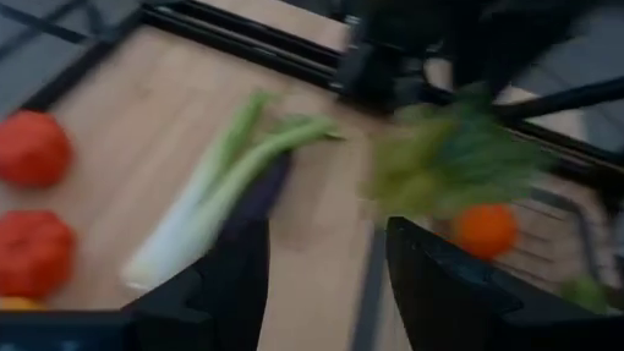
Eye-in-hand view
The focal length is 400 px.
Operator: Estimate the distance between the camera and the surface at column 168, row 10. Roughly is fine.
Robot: 59 cm
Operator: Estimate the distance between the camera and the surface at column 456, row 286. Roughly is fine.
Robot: 7 cm
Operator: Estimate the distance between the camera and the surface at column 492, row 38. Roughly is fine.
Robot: 21 cm
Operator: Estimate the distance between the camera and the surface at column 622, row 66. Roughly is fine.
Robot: 263 cm
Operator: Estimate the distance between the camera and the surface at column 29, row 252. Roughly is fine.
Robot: 31 cm
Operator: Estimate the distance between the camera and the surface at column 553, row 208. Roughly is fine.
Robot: 55 cm
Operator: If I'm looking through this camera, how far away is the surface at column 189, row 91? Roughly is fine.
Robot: 53 cm
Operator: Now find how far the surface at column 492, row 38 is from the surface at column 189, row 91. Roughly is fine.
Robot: 41 cm
